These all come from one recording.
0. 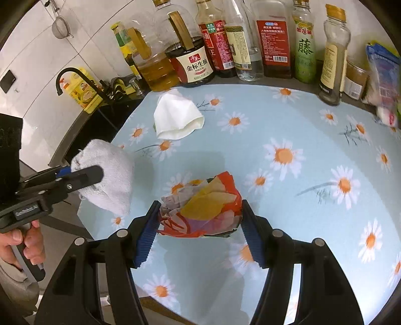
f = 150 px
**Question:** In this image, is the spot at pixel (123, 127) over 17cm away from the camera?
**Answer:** yes

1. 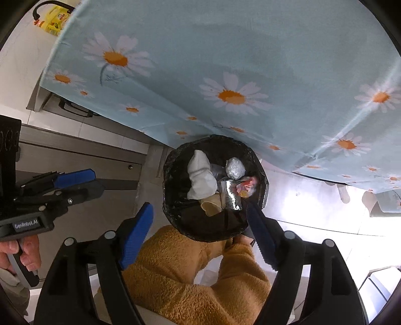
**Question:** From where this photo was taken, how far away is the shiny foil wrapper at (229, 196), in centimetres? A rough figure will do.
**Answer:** about 38cm

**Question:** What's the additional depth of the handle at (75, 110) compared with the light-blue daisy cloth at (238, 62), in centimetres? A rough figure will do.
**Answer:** about 24cm

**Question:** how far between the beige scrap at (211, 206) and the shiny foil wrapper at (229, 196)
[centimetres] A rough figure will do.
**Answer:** about 6cm

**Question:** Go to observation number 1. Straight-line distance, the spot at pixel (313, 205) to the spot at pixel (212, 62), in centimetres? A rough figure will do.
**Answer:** about 89cm

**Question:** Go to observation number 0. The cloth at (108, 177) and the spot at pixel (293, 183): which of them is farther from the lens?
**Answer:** the spot at pixel (293, 183)

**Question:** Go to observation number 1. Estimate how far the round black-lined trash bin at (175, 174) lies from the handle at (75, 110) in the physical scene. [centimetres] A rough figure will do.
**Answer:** about 35cm

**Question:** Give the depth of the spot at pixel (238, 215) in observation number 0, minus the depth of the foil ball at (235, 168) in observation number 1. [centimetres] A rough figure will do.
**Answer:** -29cm

